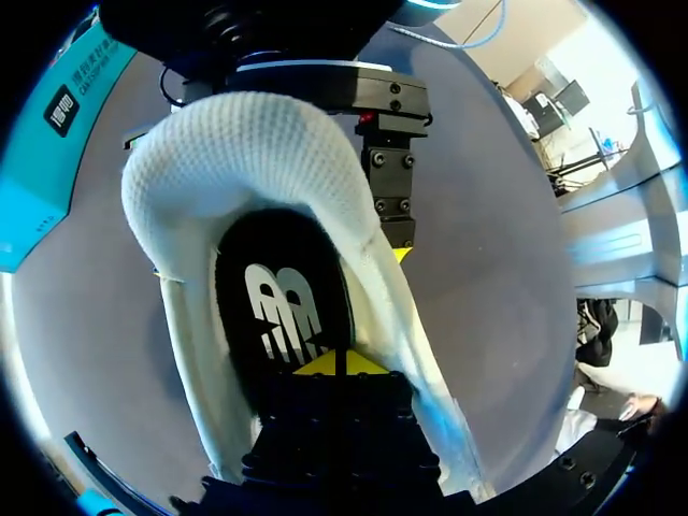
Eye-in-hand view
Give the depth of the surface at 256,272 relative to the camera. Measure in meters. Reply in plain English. Roughly 0.093 m from the viewpoint.
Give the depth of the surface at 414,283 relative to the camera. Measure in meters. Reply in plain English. Roughly 0.156 m from the viewpoint.
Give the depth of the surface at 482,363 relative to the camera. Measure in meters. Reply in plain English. Roughly 0.161 m from the viewpoint.
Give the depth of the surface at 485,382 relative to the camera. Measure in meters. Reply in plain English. Roughly 0.160 m from the viewpoint.
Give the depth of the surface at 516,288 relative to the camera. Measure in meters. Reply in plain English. Roughly 0.181 m from the viewpoint.
